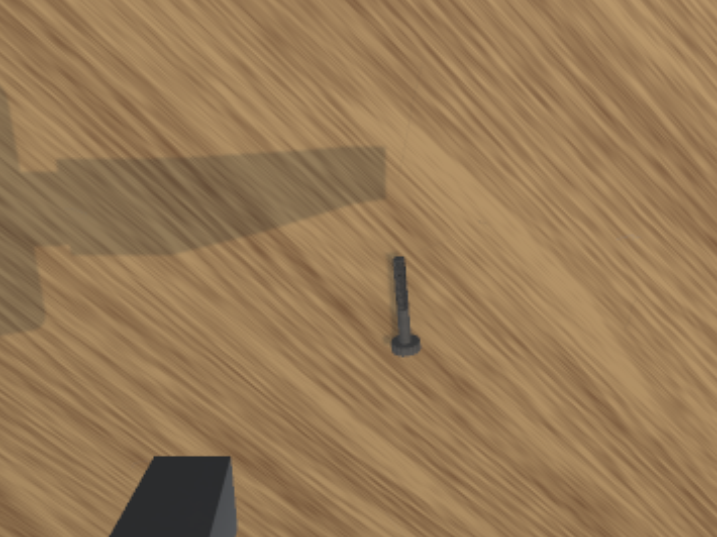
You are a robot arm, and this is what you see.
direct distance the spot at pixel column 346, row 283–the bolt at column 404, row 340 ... 2.0 cm
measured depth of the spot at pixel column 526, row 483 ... 26.6 cm
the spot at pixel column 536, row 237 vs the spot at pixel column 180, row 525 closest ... The spot at pixel column 180, row 525
